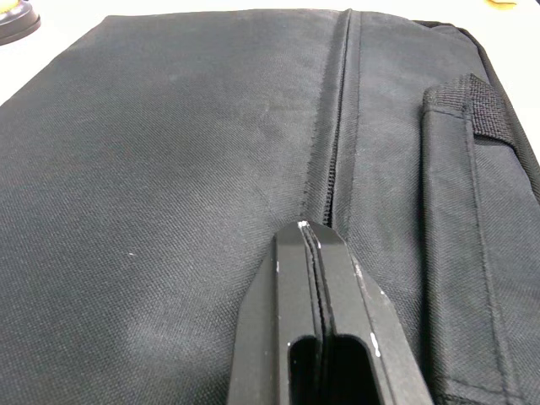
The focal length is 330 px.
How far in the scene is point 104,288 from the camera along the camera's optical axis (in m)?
0.087

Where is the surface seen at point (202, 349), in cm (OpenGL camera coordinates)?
(-1.6, -3.5, -7.8)

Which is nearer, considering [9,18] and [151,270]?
[151,270]

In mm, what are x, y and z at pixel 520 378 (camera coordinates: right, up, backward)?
(54, -39, -72)

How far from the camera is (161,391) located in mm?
73

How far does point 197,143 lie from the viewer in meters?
0.125

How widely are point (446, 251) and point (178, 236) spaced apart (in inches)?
3.02

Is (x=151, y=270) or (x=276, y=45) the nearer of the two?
(x=151, y=270)

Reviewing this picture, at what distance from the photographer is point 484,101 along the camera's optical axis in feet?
0.481

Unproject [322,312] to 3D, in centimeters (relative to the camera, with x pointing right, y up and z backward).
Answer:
(0.9, -2.0, -6.1)

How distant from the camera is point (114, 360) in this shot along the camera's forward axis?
7.6 cm

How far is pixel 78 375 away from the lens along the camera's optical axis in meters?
0.075

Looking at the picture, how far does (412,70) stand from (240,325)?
16.5 centimetres

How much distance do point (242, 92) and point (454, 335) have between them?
122mm

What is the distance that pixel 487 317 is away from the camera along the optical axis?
0.265 ft

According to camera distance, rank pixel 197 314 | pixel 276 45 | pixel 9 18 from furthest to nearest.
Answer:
pixel 9 18 → pixel 276 45 → pixel 197 314

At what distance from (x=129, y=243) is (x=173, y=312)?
25 mm

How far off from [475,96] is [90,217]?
0.537 ft

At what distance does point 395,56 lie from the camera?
0.183m

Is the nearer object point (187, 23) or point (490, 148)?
point (490, 148)

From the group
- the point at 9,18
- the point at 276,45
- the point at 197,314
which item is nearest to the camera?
the point at 197,314

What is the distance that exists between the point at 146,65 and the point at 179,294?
139mm

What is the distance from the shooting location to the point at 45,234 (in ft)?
0.331
